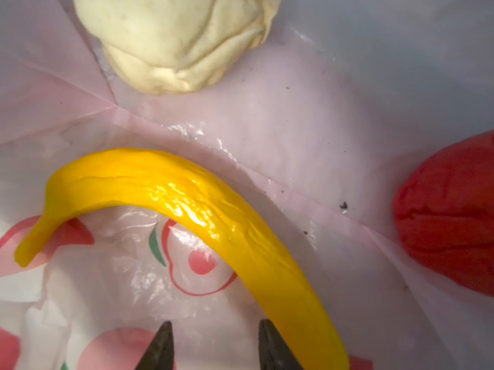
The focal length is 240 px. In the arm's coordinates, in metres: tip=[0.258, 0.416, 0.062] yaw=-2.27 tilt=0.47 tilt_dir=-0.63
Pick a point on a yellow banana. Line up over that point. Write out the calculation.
Yellow banana: pixel (200, 197)
Spot straight below the gripper: (213, 289)
Error right in the picture ≈ -0.006 m
Error up in the picture ≈ 0.050 m
Picture right, in the arm's axes = (cos(yaw), sin(yaw)) = (cos(-2.27), sin(-2.27)) = (-0.644, -0.765)
Picture up, in the arm's axes = (-sin(yaw), cos(yaw)) = (0.765, -0.644)
Move = error right * picture right + error up * picture up = -0.006 * (-0.644, -0.765) + 0.050 * (0.765, -0.644) = (0.042, -0.028) m
Target = tip + move = (0.258, 0.416) + (0.042, -0.028) = (0.300, 0.388) m
Distance to move = sqrt(0.042^2 + (-0.028)^2) = 0.050 m
Lined up before the move (within 0.02 m)? 0.050 >= 0.02, so no
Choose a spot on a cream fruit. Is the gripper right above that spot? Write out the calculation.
Cream fruit: pixel (180, 28)
Spot straight below the gripper: (213, 289)
Error right in the picture ≈ -0.009 m
Error up in the picture ≈ 0.104 m
Picture right, in the arm's axes = (cos(yaw), sin(yaw)) = (cos(-2.27), sin(-2.27)) = (-0.644, -0.765)
Picture up, in the arm's axes = (-sin(yaw), cos(yaw)) = (0.765, -0.644)
Move = error right * picture right + error up * picture up = -0.009 * (-0.644, -0.765) + 0.104 * (0.765, -0.644) = (0.085, -0.060) m
Target = tip + move = (0.258, 0.416) + (0.085, -0.060) = (0.343, 0.356) m
Distance to move = sqrt(0.085^2 + (-0.060)^2) = 0.104 m
Lined up (within 0.02 m)? 0.104 >= 0.02, so no
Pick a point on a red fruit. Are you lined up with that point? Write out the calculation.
Red fruit: pixel (469, 216)
Spot straight below the gripper: (213, 289)
Error right in the picture ≈ 0.107 m
Error up in the picture ≈ 0.043 m
Picture right, in the arm's axes = (cos(yaw), sin(yaw)) = (cos(-2.27), sin(-2.27)) = (-0.644, -0.765)
Picture up, in the arm's axes = (-sin(yaw), cos(yaw)) = (0.765, -0.644)
Move = error right * picture right + error up * picture up = 0.107 * (-0.644, -0.765) + 0.043 * (0.765, -0.644) = (-0.036, -0.110) m
Target = tip + move = (0.258, 0.416) + (-0.036, -0.110) = (0.222, 0.306) m
Distance to move = sqrt((-0.036)^2 + (-0.110)^2) = 0.116 m
Lined up (within 0.02 m)? 0.116 >= 0.02, so no
